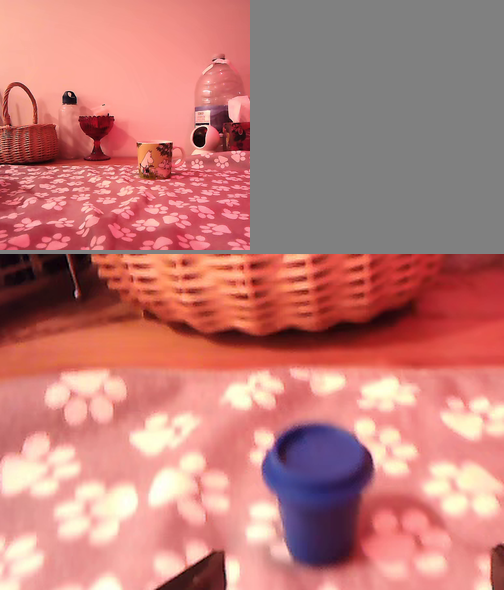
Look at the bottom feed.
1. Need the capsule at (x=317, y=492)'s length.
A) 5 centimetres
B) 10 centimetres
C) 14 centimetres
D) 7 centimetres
A
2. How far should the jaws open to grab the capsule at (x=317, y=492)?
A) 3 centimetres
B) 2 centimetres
A
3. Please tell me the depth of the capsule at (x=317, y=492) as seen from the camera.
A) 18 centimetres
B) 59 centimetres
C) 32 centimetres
A
